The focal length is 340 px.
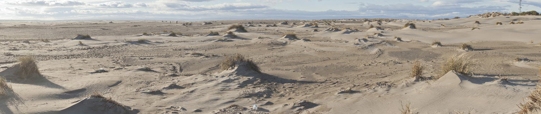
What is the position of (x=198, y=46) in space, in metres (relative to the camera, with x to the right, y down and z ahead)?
(-3.97, -0.57, 18.38)

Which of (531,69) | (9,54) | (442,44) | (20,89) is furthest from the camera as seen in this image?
(442,44)

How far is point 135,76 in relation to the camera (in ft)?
31.8

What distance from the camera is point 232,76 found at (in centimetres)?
930

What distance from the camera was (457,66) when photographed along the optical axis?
7.83m

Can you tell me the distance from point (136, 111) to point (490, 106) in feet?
20.6

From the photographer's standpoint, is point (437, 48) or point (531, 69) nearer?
point (531, 69)

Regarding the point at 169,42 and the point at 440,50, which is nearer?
the point at 440,50

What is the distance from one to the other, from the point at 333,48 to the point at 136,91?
10687 millimetres

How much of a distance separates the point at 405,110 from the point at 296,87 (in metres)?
3.58

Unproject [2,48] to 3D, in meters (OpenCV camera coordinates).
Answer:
(-13.72, -0.44, 16.36)

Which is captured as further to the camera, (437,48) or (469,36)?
(469,36)

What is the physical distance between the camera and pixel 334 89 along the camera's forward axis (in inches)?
322

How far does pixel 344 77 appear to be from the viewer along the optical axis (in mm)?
9798

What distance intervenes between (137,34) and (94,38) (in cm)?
576

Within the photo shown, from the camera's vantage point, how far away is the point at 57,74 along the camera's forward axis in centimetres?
955

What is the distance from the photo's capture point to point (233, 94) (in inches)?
307

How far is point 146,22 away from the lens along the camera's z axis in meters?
77.0

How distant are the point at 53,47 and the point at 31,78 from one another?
10.3 metres

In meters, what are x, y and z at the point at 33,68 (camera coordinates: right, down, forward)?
(-6.31, 0.30, 8.58)

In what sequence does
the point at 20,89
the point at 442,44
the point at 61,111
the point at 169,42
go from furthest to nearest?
the point at 169,42 → the point at 442,44 → the point at 20,89 → the point at 61,111

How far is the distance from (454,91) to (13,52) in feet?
56.8

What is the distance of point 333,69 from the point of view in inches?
443
